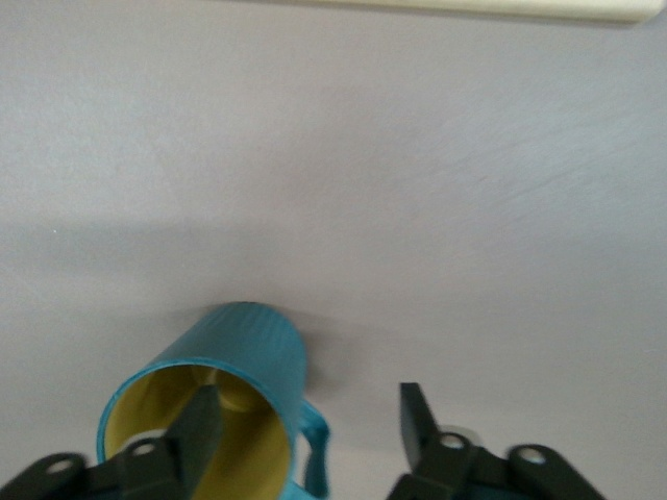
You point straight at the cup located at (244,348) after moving 33 millimeters left and 10 millimeters up.
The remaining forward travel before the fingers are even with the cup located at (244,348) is 32 millimeters.
